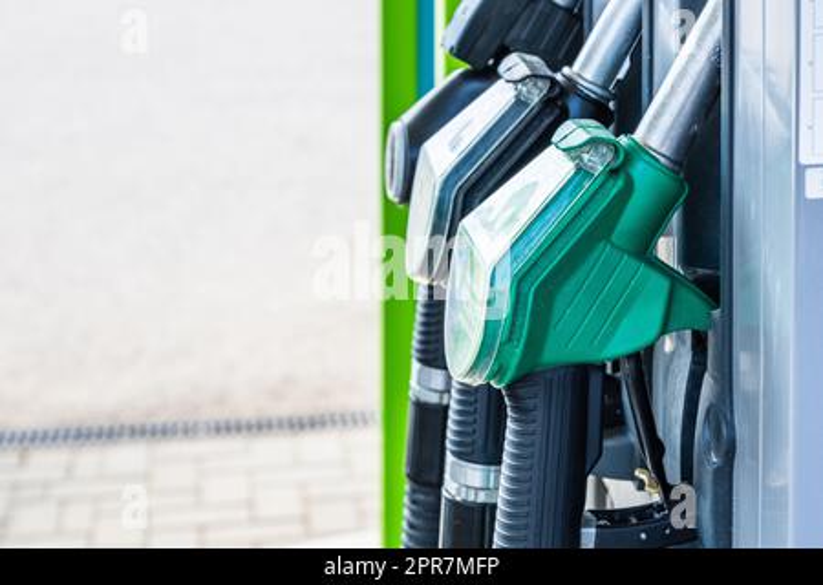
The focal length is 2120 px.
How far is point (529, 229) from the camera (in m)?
1.23
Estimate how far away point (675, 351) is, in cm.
135.0
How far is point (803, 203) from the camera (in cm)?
117.5
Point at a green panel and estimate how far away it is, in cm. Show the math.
Position in the image: (571, 262)
Edges: (467, 381), (659, 161)
Size in pixels = √((659 − 467)² + (381 − 161)²) = 292 px
Real size ≈ 17.0 cm
Depth = focal length × real size / size in pixels = 2120 × 17.0 / 292 = 123.4 cm
